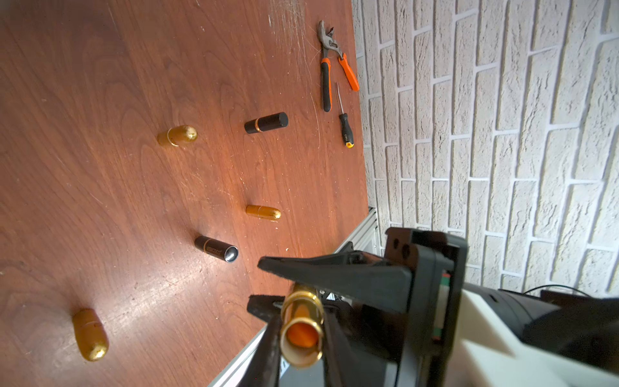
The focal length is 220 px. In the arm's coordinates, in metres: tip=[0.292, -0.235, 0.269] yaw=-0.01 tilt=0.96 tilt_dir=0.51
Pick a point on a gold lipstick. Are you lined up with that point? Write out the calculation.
Gold lipstick: at (301, 332)
Spot straight below the gripper: (136, 238)
Offset right in the picture ≈ -0.011 m (measured in the arm's xy plane; from this camera angle, the point appears right of the landing spot)
Offset up in the picture ≈ 0.004 m
Picture right, in the arm's axes = (cos(yaw), sin(yaw)) = (cos(-0.01), sin(-0.01)) = (1.000, -0.010)
Picture up, in the arm's axes = (-sin(yaw), cos(yaw)) = (0.010, 1.000)
Move = offset right × picture right + offset up × picture up = -0.011 × (1.000, -0.010) + 0.004 × (0.010, 1.000) = (-0.011, 0.004) m
New position = tip + move = (0.292, -0.235) + (-0.011, 0.004) = (0.281, -0.231) m
Length of the move = √((-0.011)² + 0.004²) = 0.012 m
Lined up (within 0.02 m)? 0.012 < 0.02, so yes
